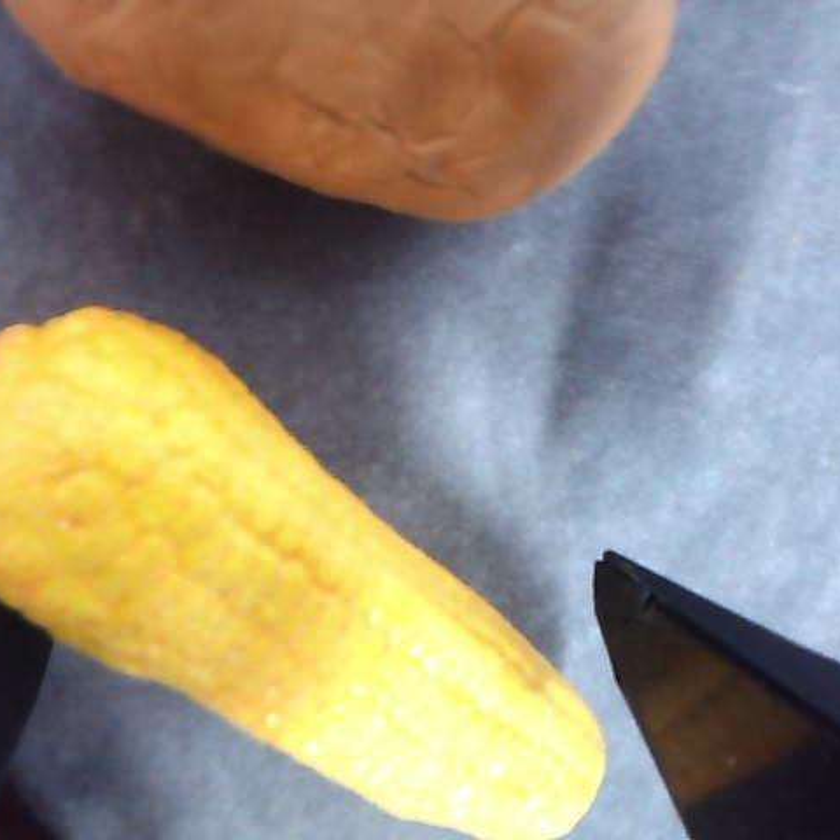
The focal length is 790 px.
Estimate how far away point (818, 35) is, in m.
0.17
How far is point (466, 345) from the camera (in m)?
0.16
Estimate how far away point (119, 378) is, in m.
0.10
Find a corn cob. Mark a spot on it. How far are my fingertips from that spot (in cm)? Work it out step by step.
Where the fingertips would meet: at (329, 581), depth: about 13.3 cm
Corn cob: at (249, 580), depth: about 11.1 cm
Forward = object depth - fingertip depth = 11.1 - 13.3 = -2.2 cm
Right of the fingertips: about -1.1 cm
Down from the fingertips: about -0.5 cm
Distance = sqrt(forward^2 + right^2 + down^2) = sqrt((-2.2)^2 + (-1.1)^2 + (-0.5)^2) = 2.5 cm
